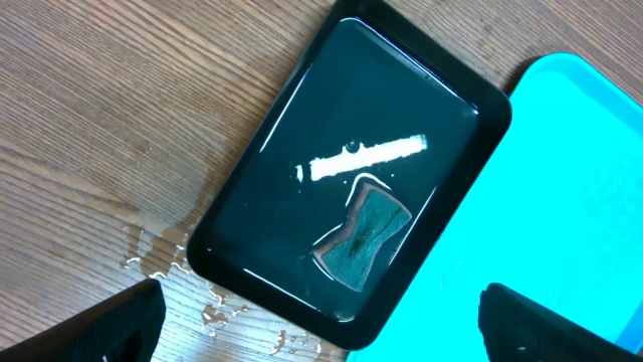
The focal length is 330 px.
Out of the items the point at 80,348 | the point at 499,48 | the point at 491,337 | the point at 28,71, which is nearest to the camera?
the point at 80,348

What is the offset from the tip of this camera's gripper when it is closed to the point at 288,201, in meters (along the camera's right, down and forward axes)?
(-0.031, -0.015, 0.212)

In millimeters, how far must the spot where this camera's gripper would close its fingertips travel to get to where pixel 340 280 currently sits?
236

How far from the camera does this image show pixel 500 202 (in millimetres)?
340

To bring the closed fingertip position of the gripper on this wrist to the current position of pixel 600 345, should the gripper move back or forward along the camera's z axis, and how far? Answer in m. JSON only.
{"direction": "back", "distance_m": 0.035}

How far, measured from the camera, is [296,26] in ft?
0.964

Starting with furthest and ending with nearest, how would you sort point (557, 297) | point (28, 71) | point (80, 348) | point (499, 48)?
1. point (557, 297)
2. point (499, 48)
3. point (28, 71)
4. point (80, 348)

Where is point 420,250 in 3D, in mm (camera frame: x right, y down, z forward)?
(93, 66, 311)

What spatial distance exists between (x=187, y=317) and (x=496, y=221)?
1.064ft

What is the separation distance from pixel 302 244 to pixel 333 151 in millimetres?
94

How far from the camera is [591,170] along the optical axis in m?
0.352

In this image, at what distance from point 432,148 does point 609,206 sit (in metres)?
0.223

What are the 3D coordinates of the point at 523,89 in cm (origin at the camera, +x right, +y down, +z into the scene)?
(20.4, -9.4, 32.9)

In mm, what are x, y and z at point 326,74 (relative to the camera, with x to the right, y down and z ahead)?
(2, -98, 298)

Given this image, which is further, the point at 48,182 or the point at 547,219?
the point at 547,219

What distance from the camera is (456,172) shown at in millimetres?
322

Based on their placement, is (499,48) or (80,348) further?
(499,48)

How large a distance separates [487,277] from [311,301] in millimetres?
189

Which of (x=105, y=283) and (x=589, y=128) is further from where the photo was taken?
(x=589, y=128)

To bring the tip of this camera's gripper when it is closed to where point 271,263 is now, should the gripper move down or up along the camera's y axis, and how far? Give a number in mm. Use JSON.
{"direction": "down", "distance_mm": 44}

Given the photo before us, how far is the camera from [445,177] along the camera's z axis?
0.325 metres

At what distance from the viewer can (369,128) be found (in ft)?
1.017

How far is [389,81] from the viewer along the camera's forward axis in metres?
0.307

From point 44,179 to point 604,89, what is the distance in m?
0.541

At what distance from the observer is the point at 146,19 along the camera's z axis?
0.275 meters

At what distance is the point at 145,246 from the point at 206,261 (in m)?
0.057

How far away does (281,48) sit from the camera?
29.4 cm
